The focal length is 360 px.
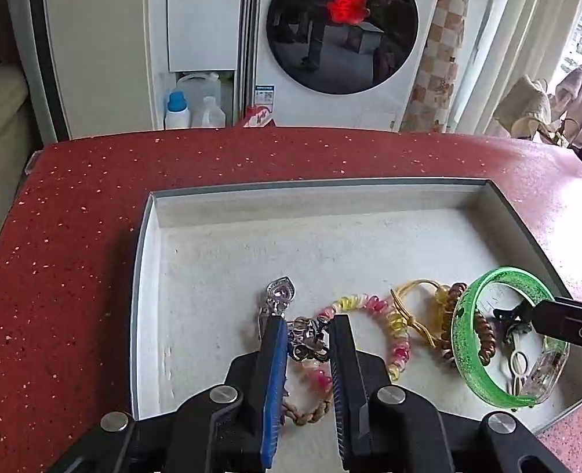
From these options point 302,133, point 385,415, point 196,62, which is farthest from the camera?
point 196,62

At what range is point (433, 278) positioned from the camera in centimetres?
25.0

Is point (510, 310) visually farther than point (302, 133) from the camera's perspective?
No

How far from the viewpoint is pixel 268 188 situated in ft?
0.84

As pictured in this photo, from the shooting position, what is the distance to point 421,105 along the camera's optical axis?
1.29 metres

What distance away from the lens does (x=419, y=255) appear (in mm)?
266

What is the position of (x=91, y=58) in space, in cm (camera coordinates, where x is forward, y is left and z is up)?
(69.1, 48.8, 42.7)

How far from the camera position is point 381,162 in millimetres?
354

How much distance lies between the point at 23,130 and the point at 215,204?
0.89 metres

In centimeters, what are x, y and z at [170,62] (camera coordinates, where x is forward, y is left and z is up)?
(103.4, 40.2, 56.7)

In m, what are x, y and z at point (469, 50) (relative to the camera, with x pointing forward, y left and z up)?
(1.215, -0.739, 0.779)

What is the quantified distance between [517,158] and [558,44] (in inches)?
30.68

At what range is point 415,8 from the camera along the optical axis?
95.0cm

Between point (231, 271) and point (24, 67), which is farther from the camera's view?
point (24, 67)

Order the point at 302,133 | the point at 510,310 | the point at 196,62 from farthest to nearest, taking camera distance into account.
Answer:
the point at 196,62
the point at 302,133
the point at 510,310

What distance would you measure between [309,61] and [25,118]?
2.948ft

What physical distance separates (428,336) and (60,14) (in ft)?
3.06

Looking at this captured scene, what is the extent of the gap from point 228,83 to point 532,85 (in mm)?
945

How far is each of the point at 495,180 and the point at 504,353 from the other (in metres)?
0.23

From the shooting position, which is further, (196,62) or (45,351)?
(196,62)

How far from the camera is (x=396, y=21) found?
3.240 feet

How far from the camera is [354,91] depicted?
1.17 m

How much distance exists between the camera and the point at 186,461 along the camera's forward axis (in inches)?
2.19
